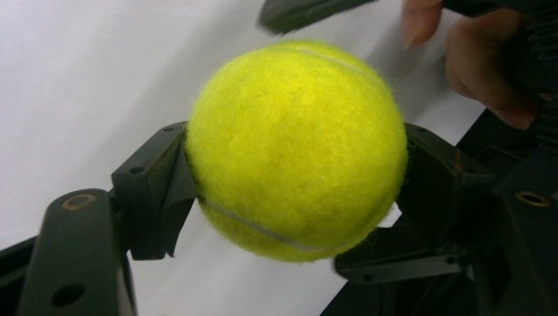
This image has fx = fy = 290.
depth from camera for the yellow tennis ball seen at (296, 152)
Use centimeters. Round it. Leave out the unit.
7
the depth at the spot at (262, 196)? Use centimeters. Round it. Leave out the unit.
7
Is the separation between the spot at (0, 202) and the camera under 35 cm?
yes
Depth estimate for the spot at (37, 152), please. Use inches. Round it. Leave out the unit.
6
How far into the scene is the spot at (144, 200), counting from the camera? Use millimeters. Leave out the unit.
70
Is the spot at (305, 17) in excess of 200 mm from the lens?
no
